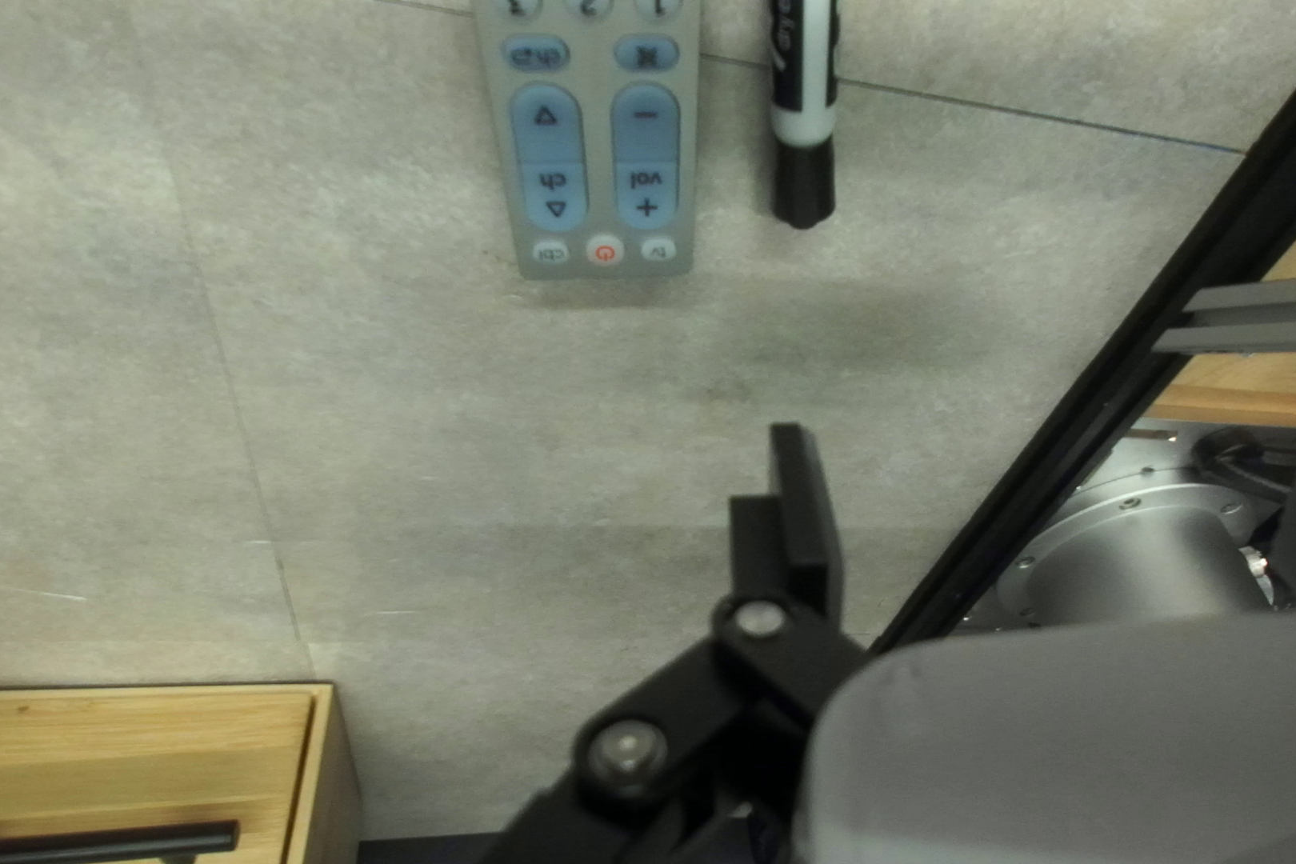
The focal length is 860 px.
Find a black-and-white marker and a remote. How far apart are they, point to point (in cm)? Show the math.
Black-and-white marker: at (803, 128), depth ≈ 21.2 cm
Remote: at (596, 162), depth ≈ 20.6 cm
Gap in the image plane ≈ 5.1 cm
Depth gap = 21.2 - 20.6 = 0.6 cm
Distance = √(gap in the image plane² + depth gap²) = √(5.1² + 0.6²) = 5.1 cm
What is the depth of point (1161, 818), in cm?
6.5
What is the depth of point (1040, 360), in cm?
31.5
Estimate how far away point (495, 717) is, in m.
0.49
